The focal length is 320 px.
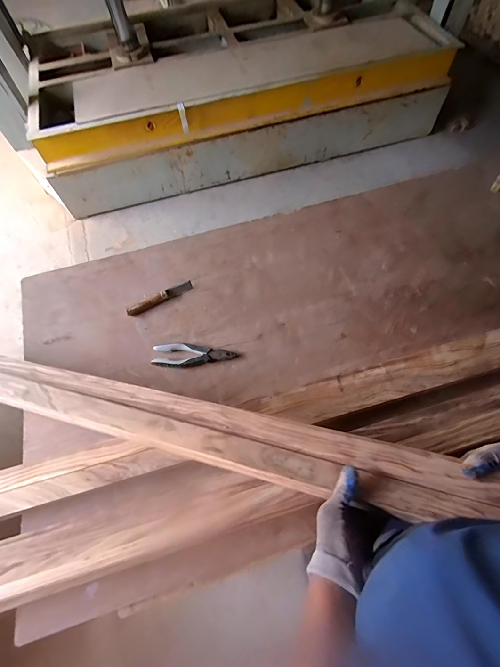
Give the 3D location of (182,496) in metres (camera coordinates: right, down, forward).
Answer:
(-0.124, 0.299, 0.596)

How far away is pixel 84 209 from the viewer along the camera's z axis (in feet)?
6.190

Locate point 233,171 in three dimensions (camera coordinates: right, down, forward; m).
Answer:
(-0.095, -0.944, 1.893)

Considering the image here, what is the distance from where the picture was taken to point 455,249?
2.880ft

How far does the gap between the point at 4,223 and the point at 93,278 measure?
1.515m

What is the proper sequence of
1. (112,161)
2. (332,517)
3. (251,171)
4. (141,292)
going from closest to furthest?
(332,517) < (141,292) < (112,161) < (251,171)

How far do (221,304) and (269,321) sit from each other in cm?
13.3

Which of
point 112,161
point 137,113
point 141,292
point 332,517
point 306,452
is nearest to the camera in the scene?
point 332,517

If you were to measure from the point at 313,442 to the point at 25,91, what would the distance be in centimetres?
212.5

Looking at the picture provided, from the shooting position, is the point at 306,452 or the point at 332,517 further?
the point at 306,452

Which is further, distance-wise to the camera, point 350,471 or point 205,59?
point 205,59

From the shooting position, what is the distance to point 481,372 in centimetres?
71.4

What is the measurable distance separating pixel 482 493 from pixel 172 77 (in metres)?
2.050

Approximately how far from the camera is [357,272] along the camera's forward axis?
2.834 feet

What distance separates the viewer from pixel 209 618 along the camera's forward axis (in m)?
1.163

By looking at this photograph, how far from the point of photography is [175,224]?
195.1 centimetres

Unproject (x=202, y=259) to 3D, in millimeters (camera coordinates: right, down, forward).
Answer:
(-130, -202, 891)

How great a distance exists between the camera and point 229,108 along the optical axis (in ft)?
5.826

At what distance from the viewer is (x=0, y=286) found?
5.736 feet

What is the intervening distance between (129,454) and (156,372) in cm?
19.1

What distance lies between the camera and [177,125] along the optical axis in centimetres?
162.2

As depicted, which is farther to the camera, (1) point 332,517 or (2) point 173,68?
(2) point 173,68

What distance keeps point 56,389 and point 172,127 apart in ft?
4.956
